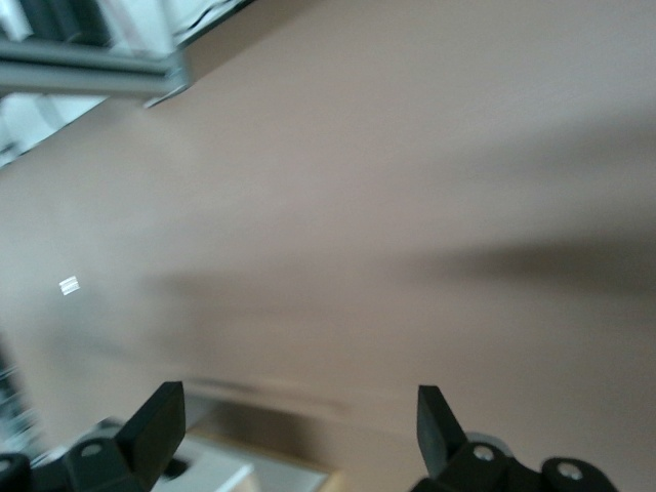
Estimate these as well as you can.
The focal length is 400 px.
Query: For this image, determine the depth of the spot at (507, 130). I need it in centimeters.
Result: Depth: 29.2 cm.
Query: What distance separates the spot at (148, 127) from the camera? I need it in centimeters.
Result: Estimated at 54.2 cm.
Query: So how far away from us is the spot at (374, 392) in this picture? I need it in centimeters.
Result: I'd say 43.4 cm.
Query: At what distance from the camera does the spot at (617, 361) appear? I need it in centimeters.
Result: Looks like 29.1 cm.
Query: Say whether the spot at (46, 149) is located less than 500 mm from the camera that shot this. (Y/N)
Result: N
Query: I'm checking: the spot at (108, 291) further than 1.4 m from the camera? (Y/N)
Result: N
